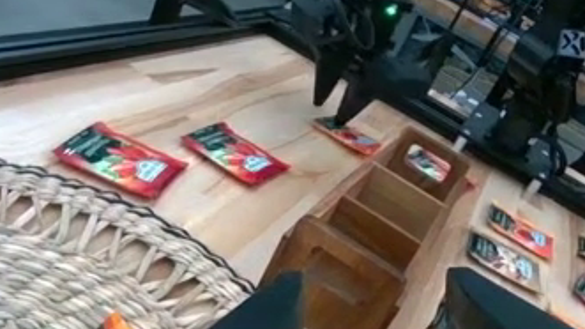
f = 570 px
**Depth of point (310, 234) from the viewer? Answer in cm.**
~32.3 centimeters

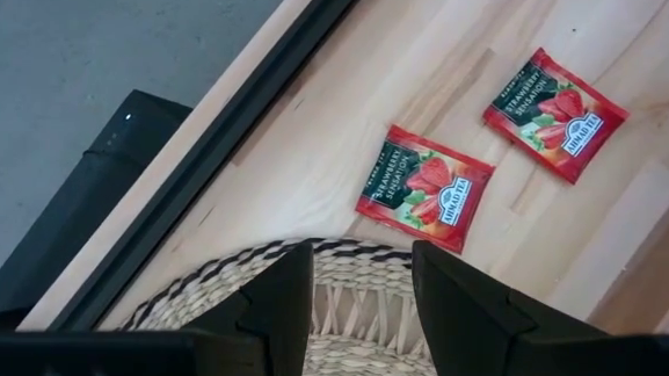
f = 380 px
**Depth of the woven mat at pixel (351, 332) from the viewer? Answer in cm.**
~24.1 centimeters

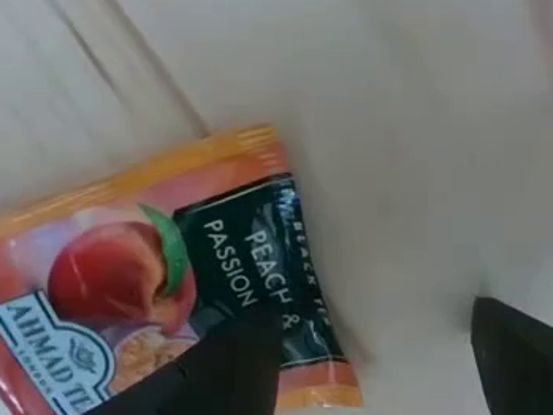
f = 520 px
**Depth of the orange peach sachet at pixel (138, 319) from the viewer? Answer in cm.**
~10.7 centimeters

